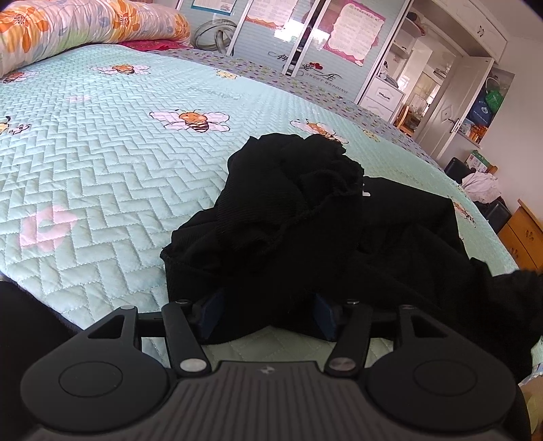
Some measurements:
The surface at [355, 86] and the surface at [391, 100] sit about 41.3 centimetres from each other.
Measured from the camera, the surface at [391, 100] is 210.4 centimetres away.
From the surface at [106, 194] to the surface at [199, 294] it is 14.0 centimetres.
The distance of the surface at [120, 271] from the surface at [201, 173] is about 15.3 centimetres.
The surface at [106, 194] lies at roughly 19.1 centimetres from the camera.
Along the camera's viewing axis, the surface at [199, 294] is 13.3 centimetres out.
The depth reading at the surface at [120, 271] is 14.7 centimetres.
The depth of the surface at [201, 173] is 26.8 centimetres.
